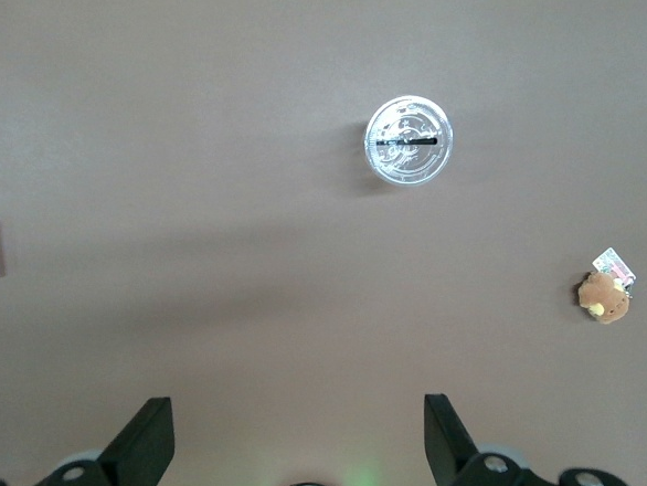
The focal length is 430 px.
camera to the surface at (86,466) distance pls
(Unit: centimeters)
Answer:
I'd estimate 10.6 centimeters.
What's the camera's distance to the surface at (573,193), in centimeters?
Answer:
62.8 centimeters.
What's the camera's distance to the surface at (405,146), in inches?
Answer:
Roughly 18.8 inches.
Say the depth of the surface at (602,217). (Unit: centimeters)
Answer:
I'd estimate 63.7 centimeters.
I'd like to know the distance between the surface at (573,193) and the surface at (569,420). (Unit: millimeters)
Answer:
It's about 381 millimeters.
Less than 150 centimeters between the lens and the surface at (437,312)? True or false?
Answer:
true
